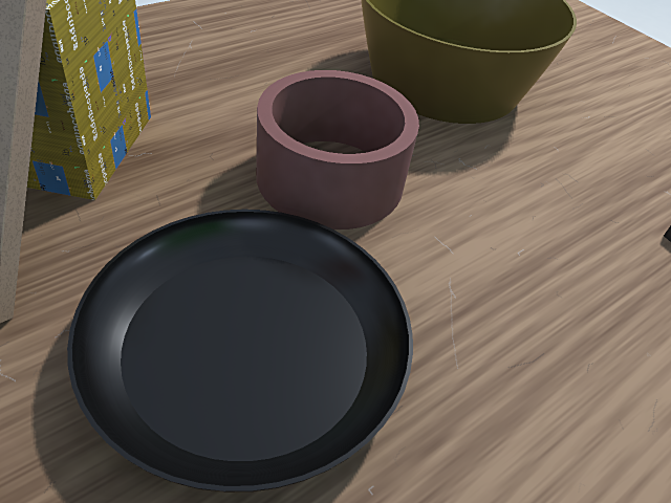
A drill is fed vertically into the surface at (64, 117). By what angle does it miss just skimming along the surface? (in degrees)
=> 0°
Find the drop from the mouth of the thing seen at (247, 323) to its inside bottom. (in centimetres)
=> 1.7 cm
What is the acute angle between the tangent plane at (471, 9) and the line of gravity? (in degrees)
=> 17°
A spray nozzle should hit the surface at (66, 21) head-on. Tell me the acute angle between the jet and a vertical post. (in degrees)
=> 90°
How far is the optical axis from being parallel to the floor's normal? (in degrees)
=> 44°
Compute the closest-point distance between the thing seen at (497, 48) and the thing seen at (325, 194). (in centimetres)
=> 4.0 cm
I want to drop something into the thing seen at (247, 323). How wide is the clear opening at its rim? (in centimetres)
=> 14.6 cm
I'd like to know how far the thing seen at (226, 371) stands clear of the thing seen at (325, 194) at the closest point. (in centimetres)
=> 1.6 cm
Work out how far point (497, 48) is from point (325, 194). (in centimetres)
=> 25.9 cm
